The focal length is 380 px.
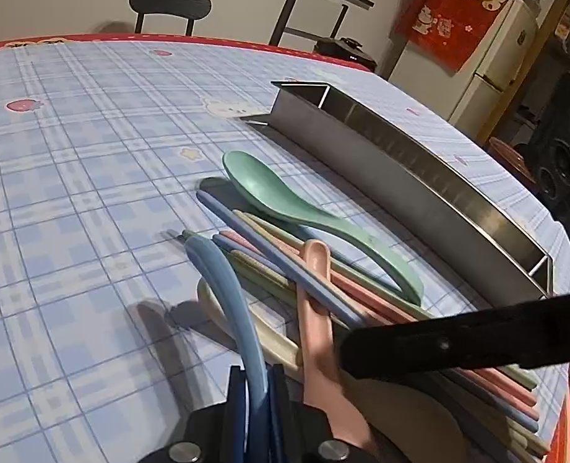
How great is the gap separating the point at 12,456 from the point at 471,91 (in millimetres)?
2062

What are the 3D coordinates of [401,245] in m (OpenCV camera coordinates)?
(0.085, 0.008, 0.269)

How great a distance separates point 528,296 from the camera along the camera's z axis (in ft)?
0.78

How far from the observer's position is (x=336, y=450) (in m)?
0.07

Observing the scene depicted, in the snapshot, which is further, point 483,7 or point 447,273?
point 483,7

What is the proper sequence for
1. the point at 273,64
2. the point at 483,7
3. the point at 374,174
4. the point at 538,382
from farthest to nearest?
1. the point at 483,7
2. the point at 273,64
3. the point at 374,174
4. the point at 538,382

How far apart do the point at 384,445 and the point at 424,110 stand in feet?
2.37

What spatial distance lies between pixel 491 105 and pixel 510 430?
2.21 m

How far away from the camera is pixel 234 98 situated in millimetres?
369

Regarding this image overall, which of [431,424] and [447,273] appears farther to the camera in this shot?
[447,273]

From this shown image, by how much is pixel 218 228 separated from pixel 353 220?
105 mm

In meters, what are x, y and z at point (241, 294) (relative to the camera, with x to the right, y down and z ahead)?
(-0.015, 0.021, 0.126)

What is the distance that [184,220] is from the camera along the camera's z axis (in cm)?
20.1

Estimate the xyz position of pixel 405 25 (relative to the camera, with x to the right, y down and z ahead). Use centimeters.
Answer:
(68.4, -117.0, 184.1)

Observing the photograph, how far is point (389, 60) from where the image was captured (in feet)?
6.90

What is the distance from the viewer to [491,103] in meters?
1.87

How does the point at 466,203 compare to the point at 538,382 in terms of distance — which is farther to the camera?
the point at 466,203

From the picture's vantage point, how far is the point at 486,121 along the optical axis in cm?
197.5

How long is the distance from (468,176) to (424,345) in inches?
17.82

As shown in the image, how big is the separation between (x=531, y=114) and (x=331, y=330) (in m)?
3.95

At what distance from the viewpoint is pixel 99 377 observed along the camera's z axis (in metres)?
0.12

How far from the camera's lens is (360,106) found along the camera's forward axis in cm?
36.9

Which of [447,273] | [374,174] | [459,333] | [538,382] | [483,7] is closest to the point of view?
[459,333]
